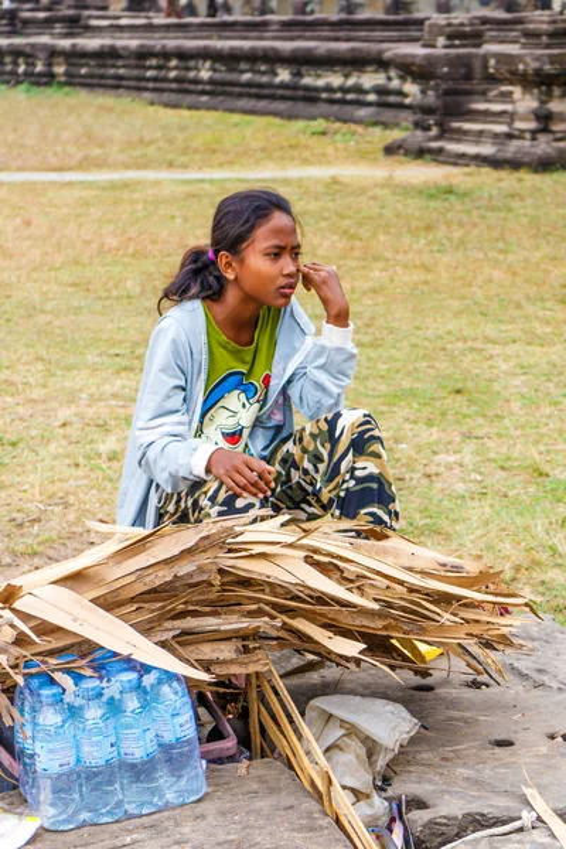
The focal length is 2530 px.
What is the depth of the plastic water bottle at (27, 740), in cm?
473.1
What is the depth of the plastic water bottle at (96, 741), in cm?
468.2
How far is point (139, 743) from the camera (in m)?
4.742
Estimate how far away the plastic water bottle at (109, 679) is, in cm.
478.4
